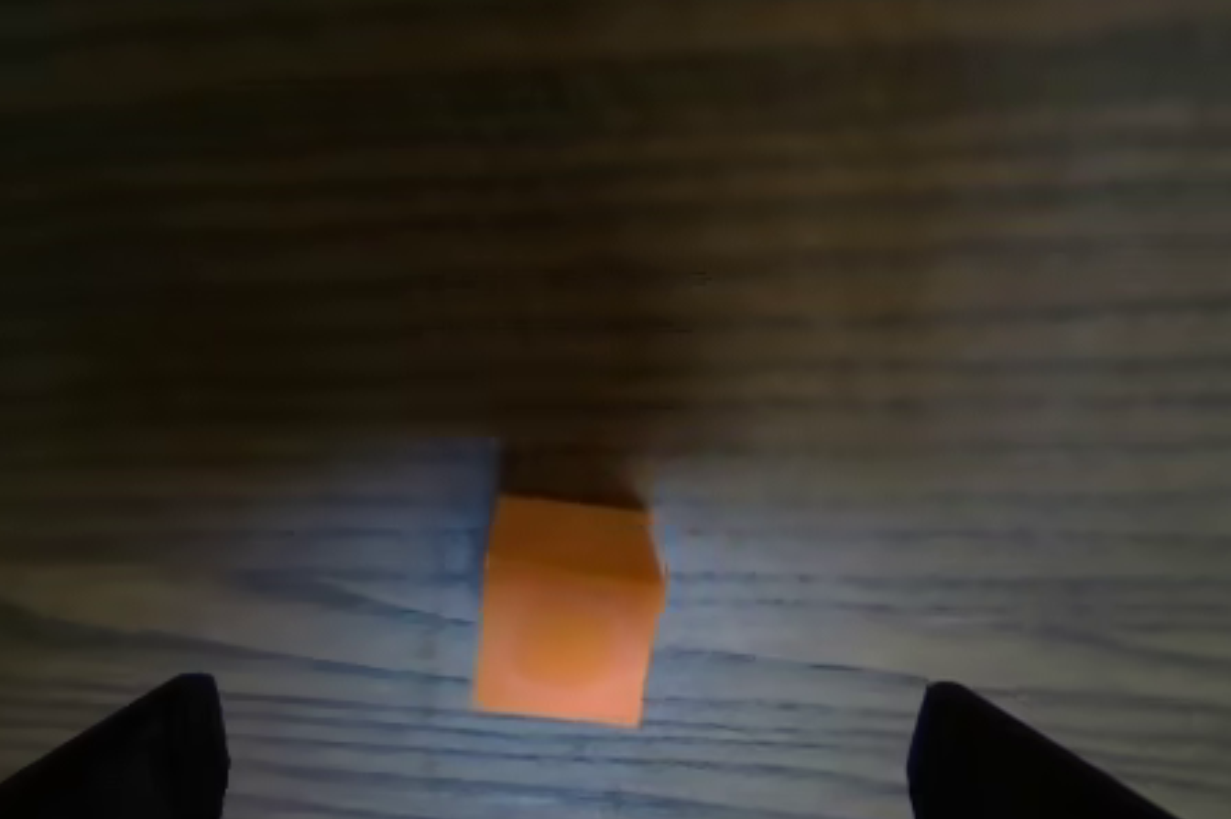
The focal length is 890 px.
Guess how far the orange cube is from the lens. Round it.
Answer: 13 centimetres.
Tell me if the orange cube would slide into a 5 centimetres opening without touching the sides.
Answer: Yes.
